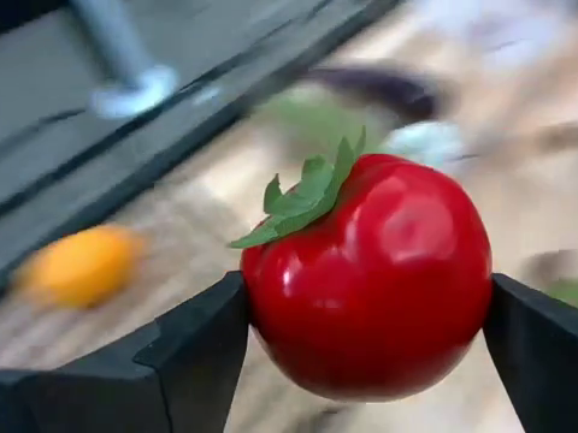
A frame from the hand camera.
Prompt: Which half of the frame is the better place to drop a tool that must not touch the purple eggplant, left or right?
Response: left

Prompt: With fake shallow focus locked on the nearest part of the scene, which of the purple eggplant or the tomato at (369, 286) would look softer?
Response: the purple eggplant

Prompt: If the camera pans steadily, which direction, right or left, makes the purple eggplant drop out of view soonest?
Response: left

Prompt: If the camera fired its flash, would the tomato at (369, 286) catch more of that light than the purple eggplant?
Response: yes

